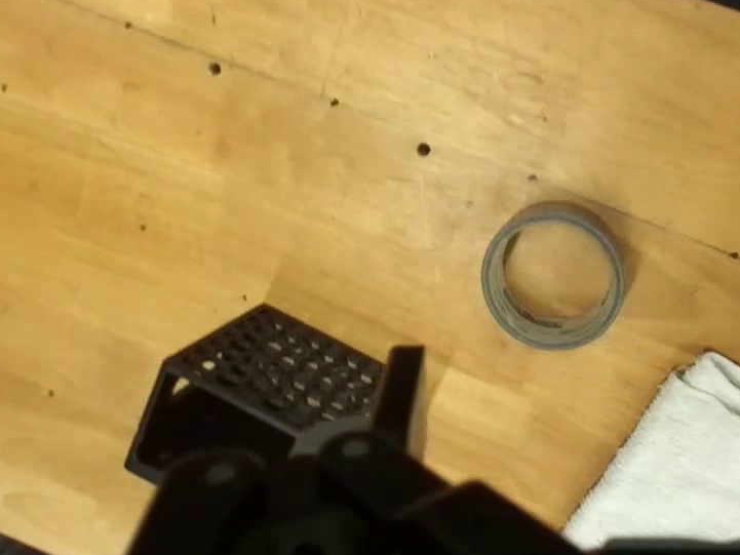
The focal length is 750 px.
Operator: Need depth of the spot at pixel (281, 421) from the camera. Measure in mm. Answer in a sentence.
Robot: Looking through the camera, the spot at pixel (281, 421) is about 446 millimetres away.
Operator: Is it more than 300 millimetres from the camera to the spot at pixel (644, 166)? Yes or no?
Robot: yes
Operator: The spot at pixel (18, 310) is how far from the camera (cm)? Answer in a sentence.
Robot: From where the picture was taken, the spot at pixel (18, 310) is about 65.1 centimetres away.
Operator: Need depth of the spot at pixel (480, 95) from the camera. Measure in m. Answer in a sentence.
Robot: In camera coordinates, the spot at pixel (480, 95) has a depth of 0.498 metres.
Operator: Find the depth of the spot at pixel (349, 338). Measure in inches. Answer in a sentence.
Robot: From the lens, the spot at pixel (349, 338) is about 22.4 inches away.
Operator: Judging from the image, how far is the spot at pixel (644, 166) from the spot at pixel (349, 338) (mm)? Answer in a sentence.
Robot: The actual distance between the spot at pixel (644, 166) and the spot at pixel (349, 338) is close to 245 millimetres.
